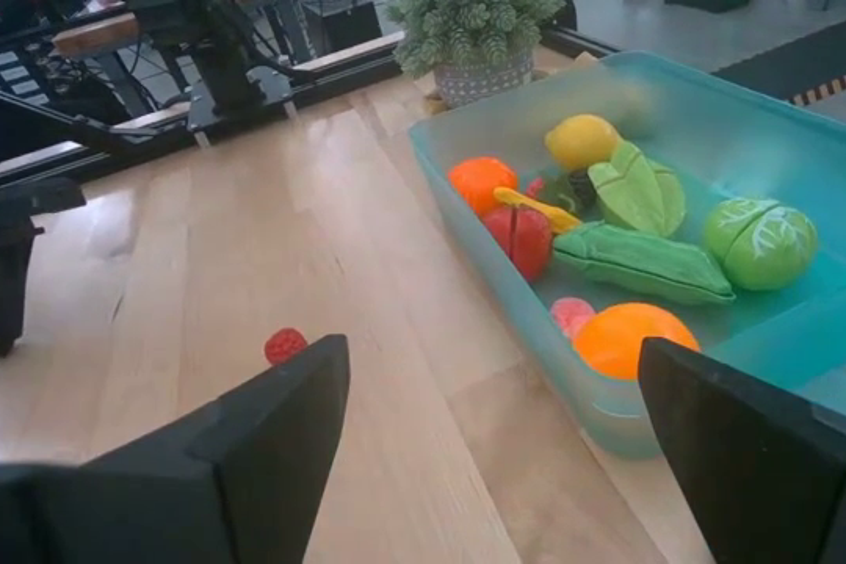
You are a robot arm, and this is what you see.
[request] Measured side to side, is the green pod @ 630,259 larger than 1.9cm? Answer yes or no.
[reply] yes
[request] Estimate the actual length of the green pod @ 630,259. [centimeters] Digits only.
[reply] 9.3
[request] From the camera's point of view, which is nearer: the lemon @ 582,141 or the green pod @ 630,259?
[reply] green pod
